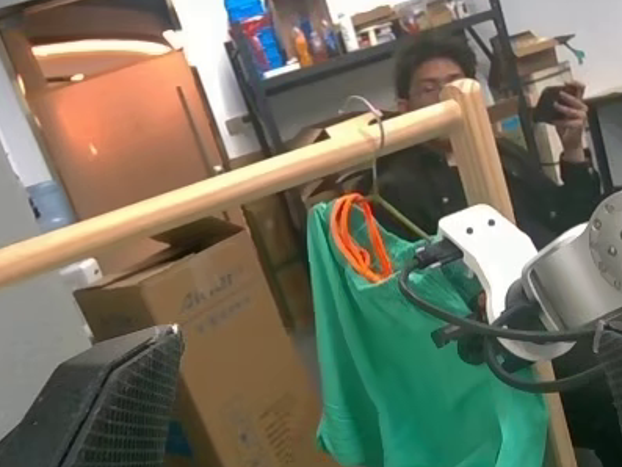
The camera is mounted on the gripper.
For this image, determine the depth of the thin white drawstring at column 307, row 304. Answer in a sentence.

I don't see the thin white drawstring anywhere in the frame.

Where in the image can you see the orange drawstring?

column 354, row 232

